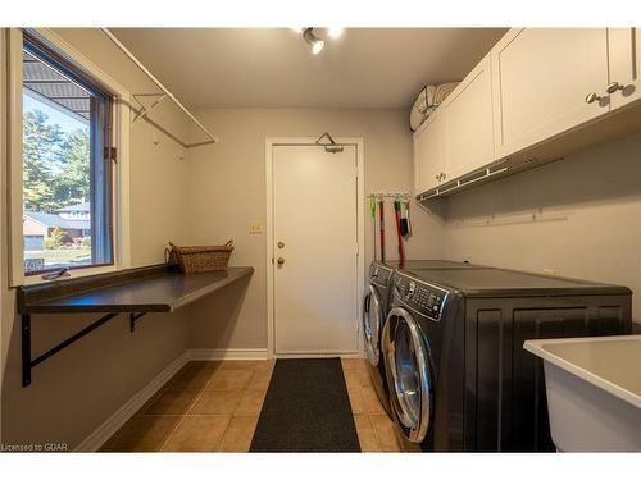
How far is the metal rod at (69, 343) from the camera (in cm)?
119.3
